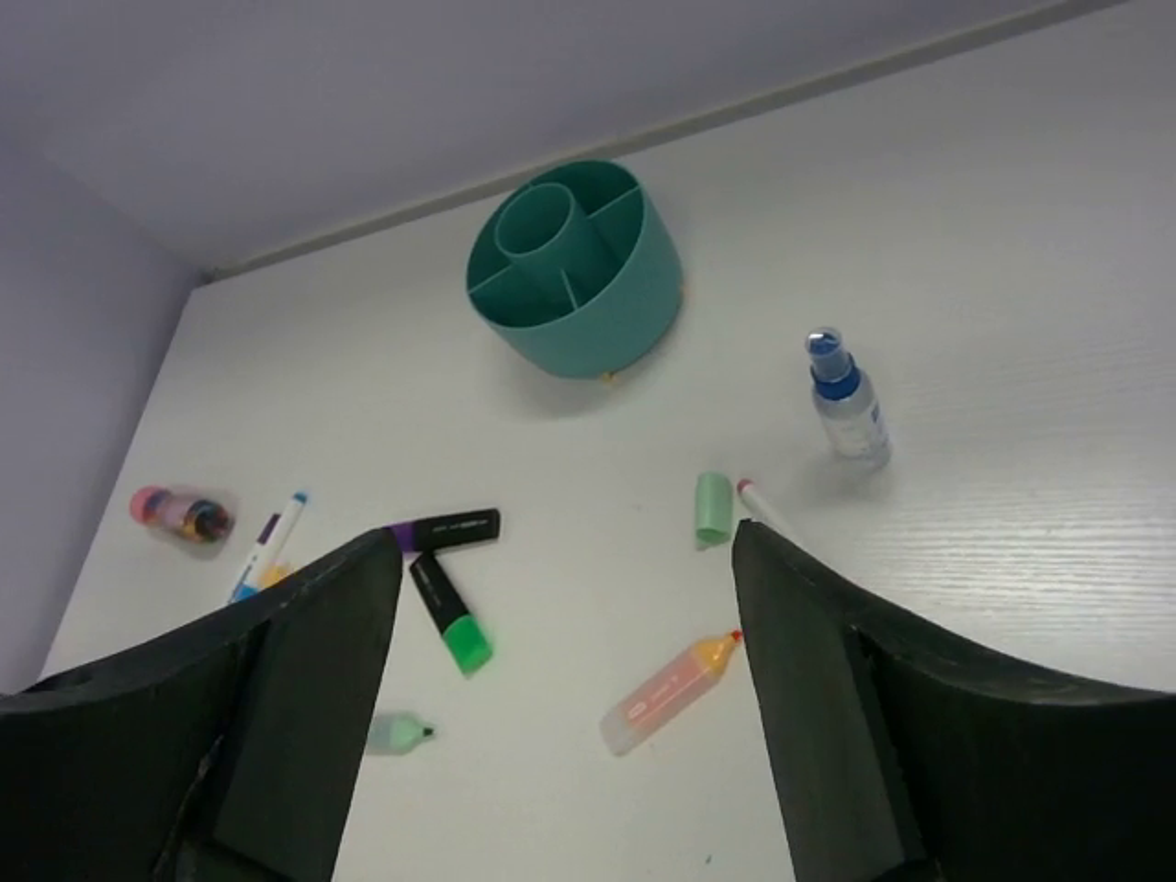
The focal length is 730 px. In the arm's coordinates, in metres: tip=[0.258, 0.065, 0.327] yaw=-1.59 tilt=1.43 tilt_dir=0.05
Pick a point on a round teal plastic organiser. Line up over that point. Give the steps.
Round teal plastic organiser: at (574, 271)
Spot straight below the gripper: (848, 743)
Offset right in the picture: about -0.109 m
Offset up in the picture: about 0.297 m
Picture right, in the arm's axes = (cos(yaw), sin(yaw)) = (cos(-1.59), sin(-1.59)) = (-0.019, -1.000)
Picture up, in the arm's axes = (-sin(yaw), cos(yaw)) = (1.000, -0.019)
Move = offset right * picture right + offset up * picture up = -0.109 * (-0.019, -1.000) + 0.297 * (1.000, -0.019) = (0.299, 0.103) m
Goal = tip + move = (0.258, 0.065) + (0.299, 0.103) = (0.557, 0.168) m
Distance to move = sqrt(0.299^2 + 0.103^2) = 0.316 m
Lined up to begin with (within 0.02 m)? 0.316 >= 0.02, so no
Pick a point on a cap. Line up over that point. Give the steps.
Cap: at (712, 491)
Spot straight below the gripper: (848, 743)
Offset right in the picture: about -0.053 m
Offset up in the picture: about 0.151 m
Picture right, in the arm's axes = (cos(yaw), sin(yaw)) = (cos(-1.59), sin(-1.59)) = (-0.019, -1.000)
Picture up, in the arm's axes = (-sin(yaw), cos(yaw)) = (1.000, -0.019)
Move = offset right * picture right + offset up * picture up = -0.053 * (-0.019, -1.000) + 0.151 * (1.000, -0.019) = (0.152, 0.050) m
Goal = tip + move = (0.258, 0.065) + (0.152, 0.050) = (0.410, 0.115) m
Distance to move = sqrt(0.152^2 + 0.050^2) = 0.160 m
Lined up to begin with (within 0.02 m)? 0.160 >= 0.02, so no
